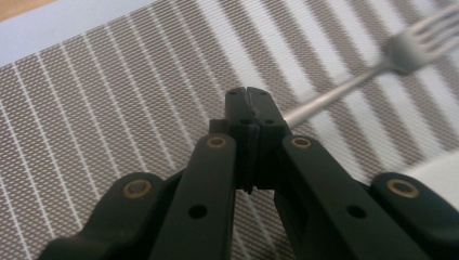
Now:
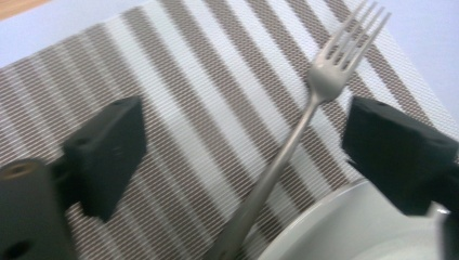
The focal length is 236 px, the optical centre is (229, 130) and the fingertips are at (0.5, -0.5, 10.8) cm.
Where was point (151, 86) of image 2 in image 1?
[231, 46]
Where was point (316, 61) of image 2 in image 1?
[400, 35]
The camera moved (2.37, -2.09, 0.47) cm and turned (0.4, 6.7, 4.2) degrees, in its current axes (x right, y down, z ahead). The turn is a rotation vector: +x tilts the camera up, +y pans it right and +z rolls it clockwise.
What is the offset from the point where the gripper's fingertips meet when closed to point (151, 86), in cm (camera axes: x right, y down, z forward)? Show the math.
Same point in image 1: (231, 46)
Lens distortion: small
Corrected for the turn = (231, 46) rotated by (-0.4, -6.7, -4.2) degrees = (197, 48)
Parallax in x = 197 - 151 = 46 px
Pixels from centre = 197 - 229 = -32 px
Depth = (focal length * move right - pixels from centre * move ahead) / parallax = (236 * 2.37 - (-32) * 0.47) / 46 = (559.32 - (-15.04)) / 46 = 574.36 / 46 = 12.5 cm
Right of the camera = (x - centre x) * depth / focal length = (151 - 229) * 12.5 / 236 = -4.1 cm
Down from the camera = (y - centre y) * depth / focal length = (86 - 130) * 12.5 / 236 = -2.3 cm
Offset = (right, down, depth) - fingertips = (-4.1, -2.3, 12.5) - (0.5, -0.5, 10.8) = (-4.6, -1.8, 1.7) cm
Would the fingertips close on that exact spot? no
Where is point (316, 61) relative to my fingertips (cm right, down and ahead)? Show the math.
Same point in image 1: (400, 35)
Lens distortion: small
Corrected for the turn = (400, 35) rotated by (-0.4, -6.7, -4.2) degrees = (354, 33)
Parallax in x = 354 - 316 = 38 px
Pixels from centre = 354 - 229 = 125 px
Depth = (focal length * move right - pixels from centre * move ahead) / parallax = (236 * 2.37 - 125 * 0.47) / 38 = (559.32 - 58.75) / 38 = 500.57 / 38 = 13.2 cm
Right of the camera = (x - centre x) * depth / focal length = (316 - 229) * 13.2 / 236 = 4.9 cm
Down from the camera = (y - centre y) * depth / focal length = (61 - 130) * 13.2 / 236 = -3.9 cm
Offset = (right, down, depth) - fingertips = (4.9, -3.9, 13.2) - (0.5, -0.5, 10.8) = (4.4, -3.4, 2.4) cm
Would the fingertips close on that exact spot? no
